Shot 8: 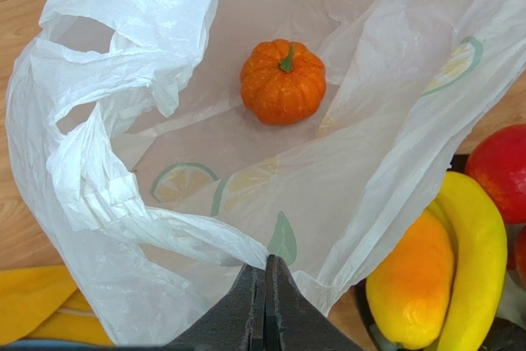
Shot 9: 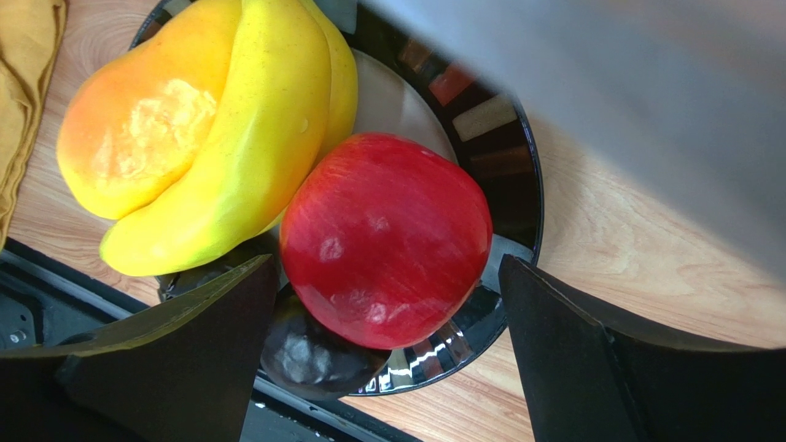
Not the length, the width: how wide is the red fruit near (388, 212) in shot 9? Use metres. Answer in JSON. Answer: {"estimate_m": 0.068}
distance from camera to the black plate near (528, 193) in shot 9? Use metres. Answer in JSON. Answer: {"estimate_m": 0.159}
